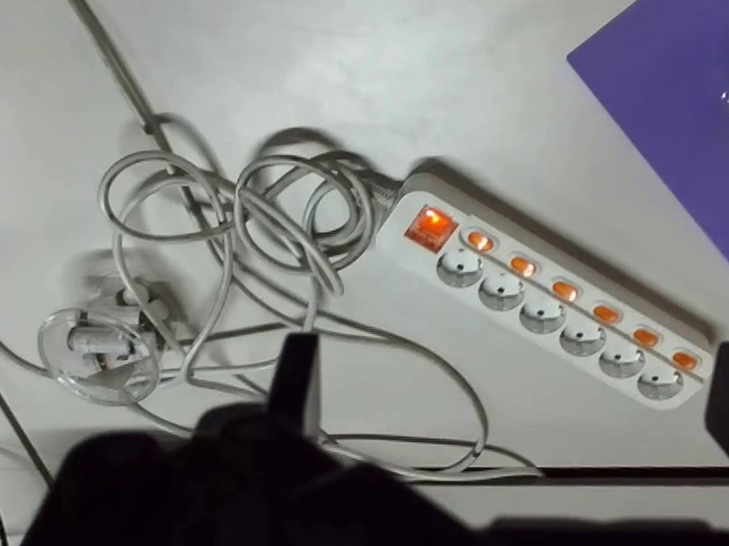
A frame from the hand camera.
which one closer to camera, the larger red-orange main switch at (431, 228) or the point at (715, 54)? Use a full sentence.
Depth-wise, of the larger red-orange main switch at (431, 228) and the point at (715, 54), the nearer is the point at (715, 54).

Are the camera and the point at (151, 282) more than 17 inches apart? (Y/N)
Y

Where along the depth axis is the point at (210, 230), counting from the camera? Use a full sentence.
The camera depth at the point at (210, 230) is 25 inches.

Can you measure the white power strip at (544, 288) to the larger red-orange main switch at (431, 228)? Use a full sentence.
From the white power strip at (544, 288) to the larger red-orange main switch at (431, 228) it is 4 inches.

